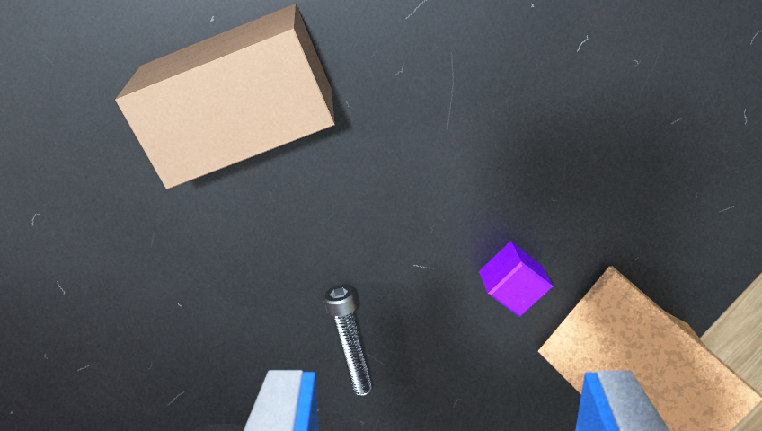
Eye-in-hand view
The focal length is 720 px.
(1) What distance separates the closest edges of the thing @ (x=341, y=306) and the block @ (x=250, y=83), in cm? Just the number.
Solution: 11.0
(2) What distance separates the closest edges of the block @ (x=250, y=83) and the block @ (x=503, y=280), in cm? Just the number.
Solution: 13.7
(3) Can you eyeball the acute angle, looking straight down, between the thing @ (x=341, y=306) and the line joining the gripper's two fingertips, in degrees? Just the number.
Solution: 80
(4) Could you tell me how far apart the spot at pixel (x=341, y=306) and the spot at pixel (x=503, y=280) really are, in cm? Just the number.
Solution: 9.2
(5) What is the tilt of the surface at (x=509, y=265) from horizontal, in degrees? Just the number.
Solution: 89
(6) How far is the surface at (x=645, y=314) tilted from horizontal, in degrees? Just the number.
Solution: 50
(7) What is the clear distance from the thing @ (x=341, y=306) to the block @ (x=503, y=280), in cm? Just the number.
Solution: 7.4
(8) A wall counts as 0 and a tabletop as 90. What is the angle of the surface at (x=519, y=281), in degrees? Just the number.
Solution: 90
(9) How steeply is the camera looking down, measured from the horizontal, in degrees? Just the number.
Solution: 62
